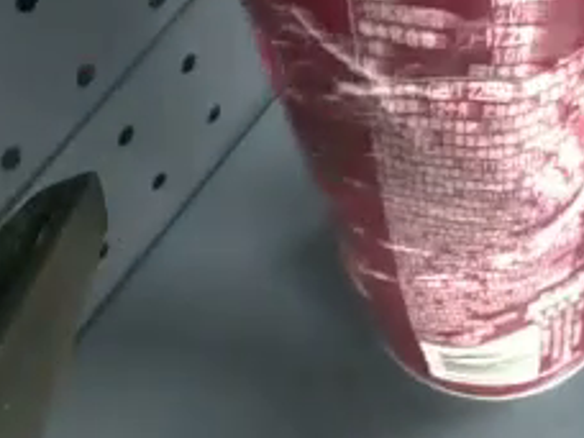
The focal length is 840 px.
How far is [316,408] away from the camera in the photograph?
20.7 centimetres

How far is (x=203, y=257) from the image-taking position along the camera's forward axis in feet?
0.766

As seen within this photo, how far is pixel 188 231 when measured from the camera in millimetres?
238

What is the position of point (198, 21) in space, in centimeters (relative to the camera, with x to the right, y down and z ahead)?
(-2.3, -4.8, 21.2)

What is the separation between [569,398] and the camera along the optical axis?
197 mm

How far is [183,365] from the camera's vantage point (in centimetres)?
22.0

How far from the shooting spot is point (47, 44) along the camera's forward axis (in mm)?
177

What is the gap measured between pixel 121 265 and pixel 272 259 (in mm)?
42

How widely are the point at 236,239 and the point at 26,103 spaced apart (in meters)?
0.073

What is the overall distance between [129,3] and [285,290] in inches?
3.24

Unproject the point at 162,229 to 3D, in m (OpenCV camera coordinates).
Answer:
(-0.036, 0.003, 0.242)

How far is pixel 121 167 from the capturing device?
215 mm

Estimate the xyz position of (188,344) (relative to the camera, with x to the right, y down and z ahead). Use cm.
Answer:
(-2.7, 3.3, 22.2)

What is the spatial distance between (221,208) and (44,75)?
72 mm

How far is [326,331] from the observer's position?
0.217 m

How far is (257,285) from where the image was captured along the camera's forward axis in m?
0.227

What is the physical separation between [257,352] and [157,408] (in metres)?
0.029

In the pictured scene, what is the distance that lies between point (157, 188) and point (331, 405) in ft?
0.248
